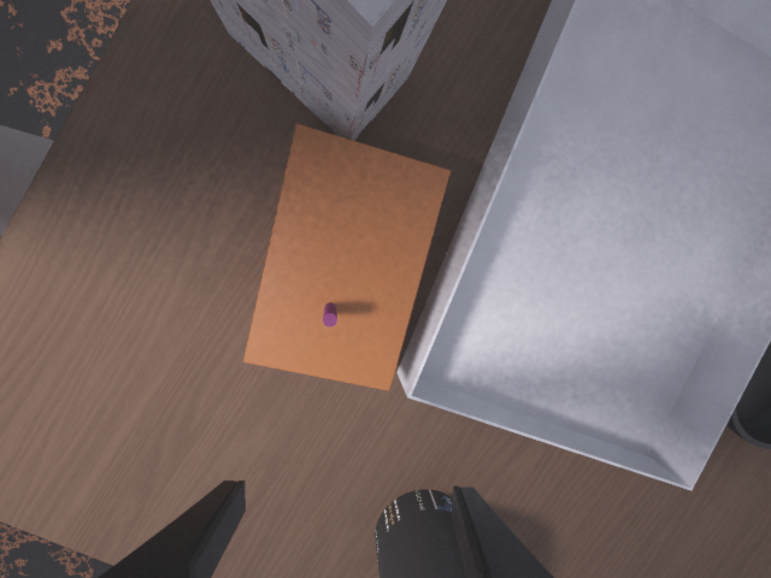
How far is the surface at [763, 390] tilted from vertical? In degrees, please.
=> about 90 deg
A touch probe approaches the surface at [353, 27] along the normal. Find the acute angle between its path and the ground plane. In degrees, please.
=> about 0 deg
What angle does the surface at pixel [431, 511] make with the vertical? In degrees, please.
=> about 1 deg
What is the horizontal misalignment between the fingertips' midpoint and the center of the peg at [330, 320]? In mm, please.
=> about 47 mm
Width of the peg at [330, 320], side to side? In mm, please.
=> about 7 mm
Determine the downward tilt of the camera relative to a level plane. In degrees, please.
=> about 78 deg
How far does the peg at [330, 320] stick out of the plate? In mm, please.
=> about 27 mm
